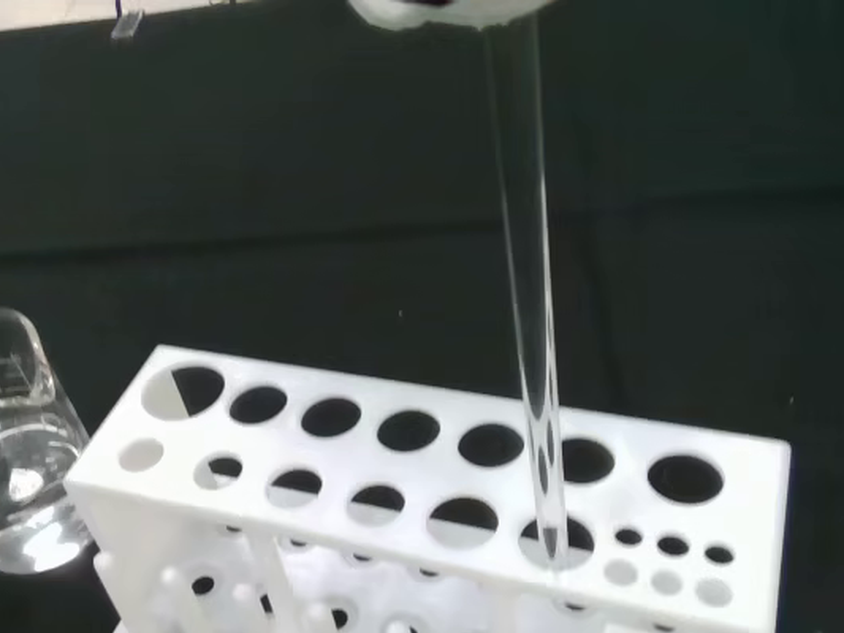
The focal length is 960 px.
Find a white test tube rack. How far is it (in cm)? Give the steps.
Location: (349, 507)
Endpoints: (88, 526), (772, 631)
Size in the image = √((772 − 88)² + (631 − 526)²) = 692 px
True size ≈ 22.7 cm
Distance from the camera = focal length × true size / size in the image = 960 × 22.7 / 692 = 31.5 cm
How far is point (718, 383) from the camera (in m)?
0.444
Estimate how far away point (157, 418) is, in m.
0.366
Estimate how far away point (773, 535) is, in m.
0.280
